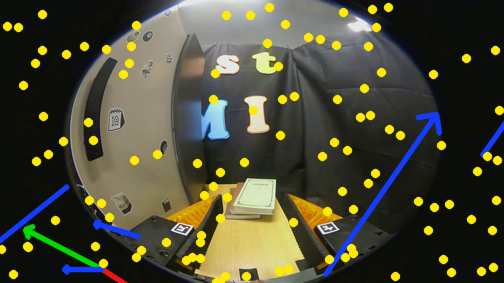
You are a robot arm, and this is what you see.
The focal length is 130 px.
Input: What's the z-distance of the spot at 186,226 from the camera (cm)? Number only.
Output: 6.3
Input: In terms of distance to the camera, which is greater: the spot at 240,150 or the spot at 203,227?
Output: spot at 240,150
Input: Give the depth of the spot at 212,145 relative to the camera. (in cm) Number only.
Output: 81.9
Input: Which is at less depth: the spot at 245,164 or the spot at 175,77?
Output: spot at 175,77
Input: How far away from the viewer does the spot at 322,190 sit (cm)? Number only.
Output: 64.9
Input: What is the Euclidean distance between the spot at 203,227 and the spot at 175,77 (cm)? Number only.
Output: 43.7
